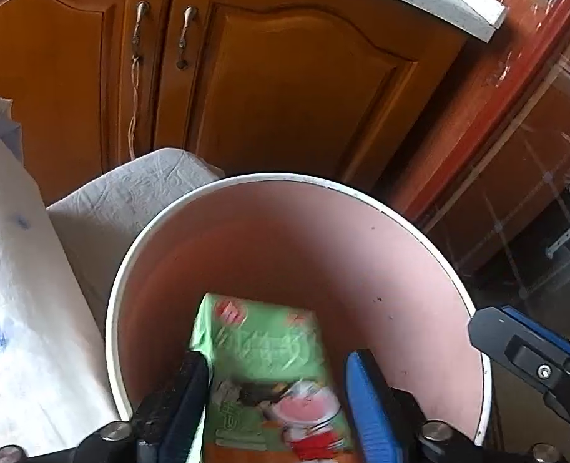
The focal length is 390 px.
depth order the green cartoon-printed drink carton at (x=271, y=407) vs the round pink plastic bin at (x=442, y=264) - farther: The round pink plastic bin
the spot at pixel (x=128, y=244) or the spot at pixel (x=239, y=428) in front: The spot at pixel (x=239, y=428)
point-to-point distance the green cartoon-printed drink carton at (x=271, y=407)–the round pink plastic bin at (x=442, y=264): 16.0 centimetres
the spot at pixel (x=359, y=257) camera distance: 26.7 centimetres
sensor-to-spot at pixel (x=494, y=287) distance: 49.3 centimetres
